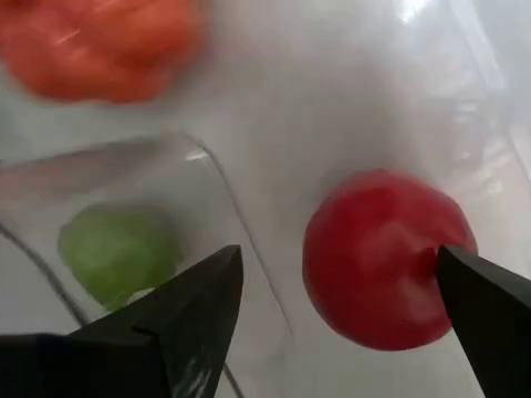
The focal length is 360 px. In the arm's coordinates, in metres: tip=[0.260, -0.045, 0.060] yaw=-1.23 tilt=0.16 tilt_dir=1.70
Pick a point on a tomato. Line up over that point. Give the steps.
Tomato: at (382, 226)
Going straight down, the gripper lands at: (343, 248)
Gap right in the image ≈ 0.012 m
Gap up in the image ≈ 0.008 m
Image right, in the arm's axes = (cos(yaw), sin(yaw)) = (cos(-1.23), sin(-1.23)) = (0.334, -0.942)
Image up, in the arm's axes = (-sin(yaw), cos(yaw)) = (0.942, 0.334)
Move = gap right × image right + gap up × image up = 0.012 × (0.334, -0.942) + 0.008 × (0.942, 0.334) = (0.012, -0.009) m
Target = tip + move = (0.260, -0.045) + (0.012, -0.009) = (0.272, -0.054) m
Length of the move = √(0.012² + (-0.009)²) = 0.015 m
Lined up to begin with (within 0.02 m)? 0.015 < 0.02, so yes
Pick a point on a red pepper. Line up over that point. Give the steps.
Red pepper: at (84, 49)
Going straight down, the gripper lands at: (343, 248)
Gap right in the image ≈ -0.078 m
Gap up in the image ≈ 0.062 m
Image right, in the arm's axes = (cos(yaw), sin(yaw)) = (cos(-1.23), sin(-1.23)) = (0.334, -0.942)
Image up, in the arm's axes = (-sin(yaw), cos(yaw)) = (0.942, 0.334)
Move = gap right × image right + gap up × image up = -0.078 × (0.334, -0.942) + 0.062 × (0.942, 0.334) = (0.032, 0.094) m
Target = tip + move = (0.260, -0.045) + (0.032, 0.094) = (0.292, 0.049) m
Length of the move = √(0.032² + 0.094²) = 0.099 m
Lined up to begin with (within 0.02 m)? 0.099 ≥ 0.02, so no
